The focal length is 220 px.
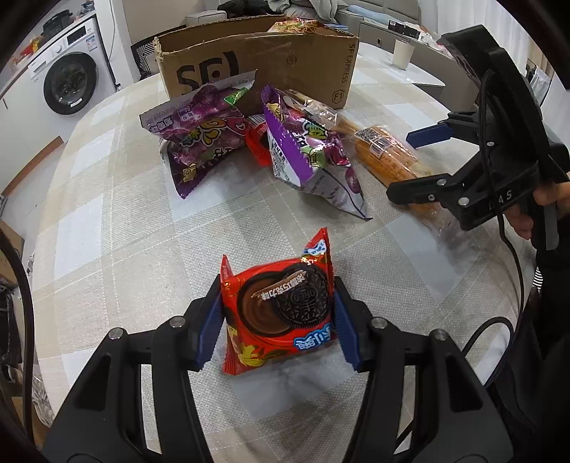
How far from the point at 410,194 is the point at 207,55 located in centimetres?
21.3

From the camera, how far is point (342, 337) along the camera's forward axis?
0.086m

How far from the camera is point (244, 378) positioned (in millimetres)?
124

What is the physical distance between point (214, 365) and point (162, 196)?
6.65 inches

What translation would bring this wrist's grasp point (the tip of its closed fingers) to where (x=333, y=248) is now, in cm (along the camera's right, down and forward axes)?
(4.6, -1.5, 4.6)

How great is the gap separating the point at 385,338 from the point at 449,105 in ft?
5.196

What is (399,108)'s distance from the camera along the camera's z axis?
32.0 cm

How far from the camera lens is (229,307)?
10.2 cm

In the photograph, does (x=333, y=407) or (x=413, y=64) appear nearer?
(x=333, y=407)

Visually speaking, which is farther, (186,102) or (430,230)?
(430,230)

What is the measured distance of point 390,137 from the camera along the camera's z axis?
0.650ft

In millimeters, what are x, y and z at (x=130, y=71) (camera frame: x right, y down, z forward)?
(-1248, -1292, 1202)

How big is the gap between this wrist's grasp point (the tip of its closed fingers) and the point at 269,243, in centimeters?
5.3

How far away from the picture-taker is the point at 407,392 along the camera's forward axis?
0.111 meters

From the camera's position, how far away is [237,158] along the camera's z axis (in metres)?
0.231

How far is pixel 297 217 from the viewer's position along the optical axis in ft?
0.632

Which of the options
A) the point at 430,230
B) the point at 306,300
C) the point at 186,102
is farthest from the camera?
the point at 430,230

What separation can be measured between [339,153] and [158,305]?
186 millimetres

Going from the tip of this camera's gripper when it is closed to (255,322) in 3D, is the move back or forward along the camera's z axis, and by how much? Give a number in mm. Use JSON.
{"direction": "back", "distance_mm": 32}

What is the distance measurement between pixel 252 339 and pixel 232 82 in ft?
0.618

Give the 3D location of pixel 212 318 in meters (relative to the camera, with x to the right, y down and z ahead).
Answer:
(-0.029, 0.041, 0.087)

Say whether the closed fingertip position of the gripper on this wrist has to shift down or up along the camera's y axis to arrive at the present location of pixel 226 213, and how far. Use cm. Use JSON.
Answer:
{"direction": "up", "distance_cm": 4.5}

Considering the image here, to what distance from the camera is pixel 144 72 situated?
1704mm

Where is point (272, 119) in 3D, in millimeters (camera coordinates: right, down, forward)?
(-4, -80, 155)

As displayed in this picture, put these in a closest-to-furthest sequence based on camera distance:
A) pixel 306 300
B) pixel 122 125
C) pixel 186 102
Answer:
pixel 306 300, pixel 186 102, pixel 122 125

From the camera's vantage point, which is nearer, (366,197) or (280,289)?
(280,289)

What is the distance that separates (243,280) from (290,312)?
0.092 ft
